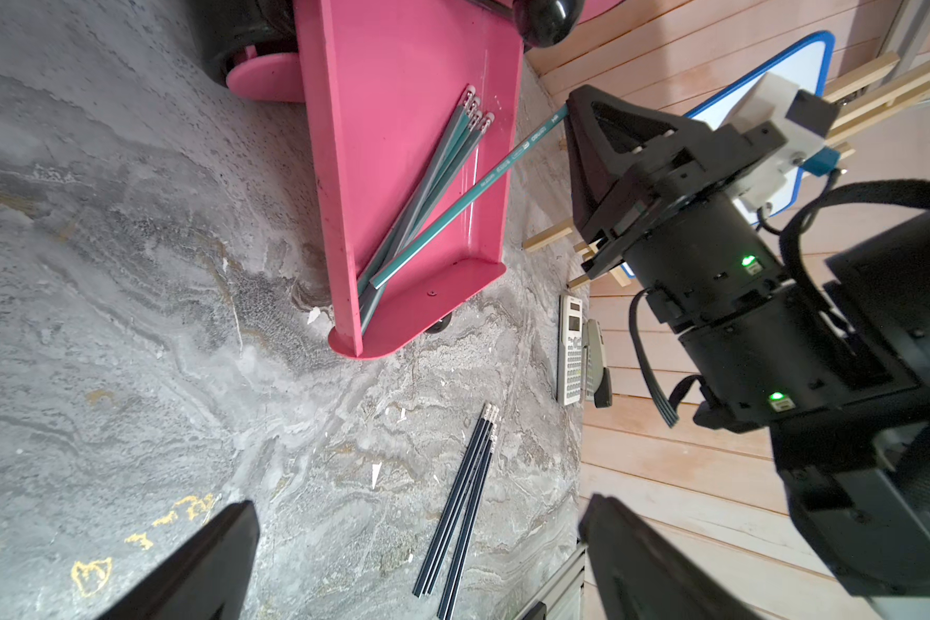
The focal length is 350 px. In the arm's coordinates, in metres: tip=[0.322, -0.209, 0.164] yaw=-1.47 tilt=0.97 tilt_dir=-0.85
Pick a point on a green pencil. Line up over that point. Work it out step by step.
Green pencil: pixel (451, 214)
Going straight down, the gripper lands at: (213, 419)
Offset right in the picture ≈ 0.094 m
Offset up in the picture ≈ 0.108 m
Picture right, in the arm's axes = (cos(yaw), sin(yaw)) = (cos(-1.47), sin(-1.47)) = (0.101, -0.995)
Picture up, in the arm's axes = (-sin(yaw), cos(yaw)) = (0.995, 0.101)
Move = offset right * picture right + offset up * picture up = 0.094 * (0.101, -0.995) + 0.108 * (0.995, 0.101) = (0.117, -0.083) m
New position = tip + move = (0.322, -0.209) + (0.117, -0.083) = (0.439, -0.292) m
Length of the move = sqrt(0.117^2 + (-0.083)^2) = 0.143 m
Lined up already (within 0.02 m)? 0.143 >= 0.02, so no
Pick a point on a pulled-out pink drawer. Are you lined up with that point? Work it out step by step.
Pulled-out pink drawer: pixel (389, 100)
Going straight down, the gripper lands at: (213, 419)
Offset right in the picture ≈ 0.064 m
Offset up in the picture ≈ 0.167 m
Picture right, in the arm's axes = (cos(yaw), sin(yaw)) = (cos(-1.47), sin(-1.47)) = (0.101, -0.995)
Picture up, in the arm's axes = (-sin(yaw), cos(yaw)) = (0.995, 0.101)
Move = offset right * picture right + offset up * picture up = 0.064 * (0.101, -0.995) + 0.167 * (0.995, 0.101) = (0.173, -0.047) m
New position = tip + move = (0.322, -0.209) + (0.173, -0.047) = (0.495, -0.256) m
Length of the move = sqrt(0.173^2 + (-0.047)^2) = 0.179 m
Lined up (within 0.02 m)? 0.179 >= 0.02, so no
